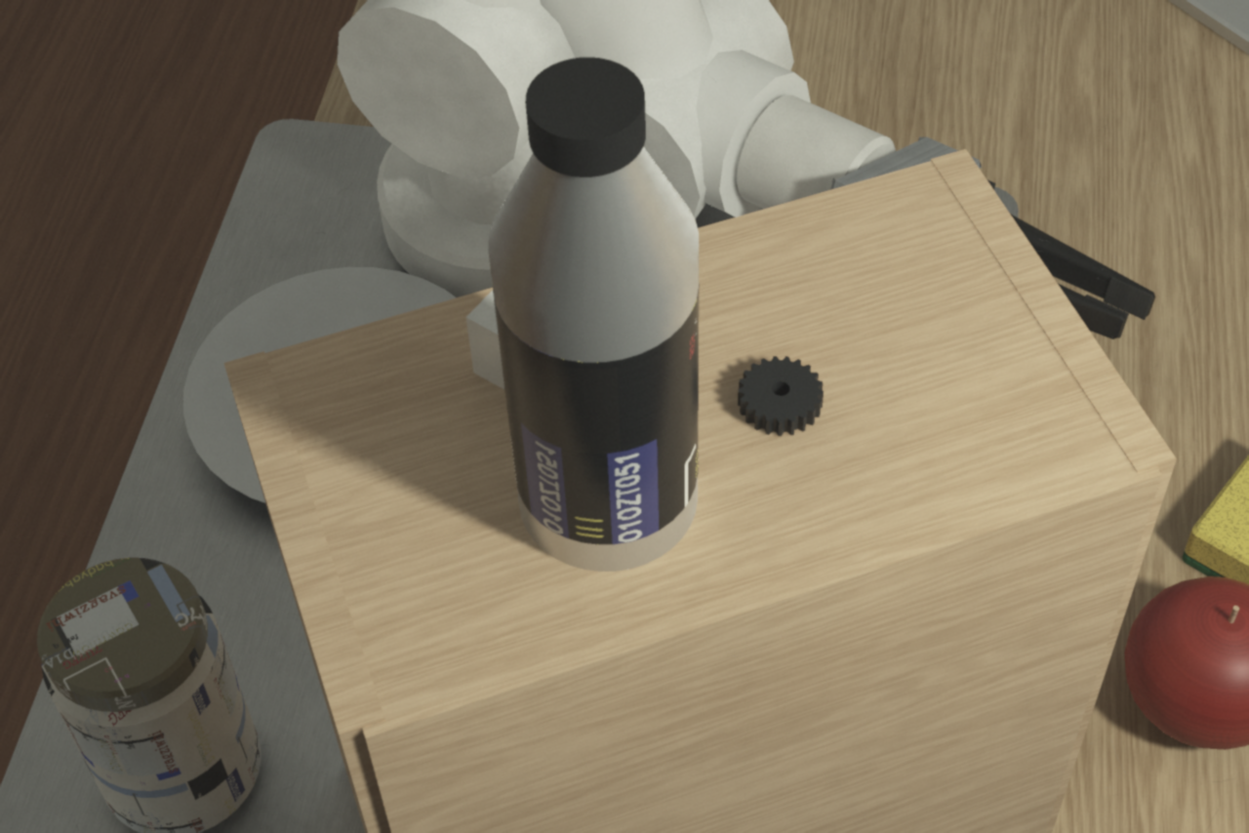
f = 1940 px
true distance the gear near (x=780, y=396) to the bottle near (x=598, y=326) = 138 mm.
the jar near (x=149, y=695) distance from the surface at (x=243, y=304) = 314 mm.
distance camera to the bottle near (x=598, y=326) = 509 mm.
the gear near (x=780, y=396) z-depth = 633 mm.
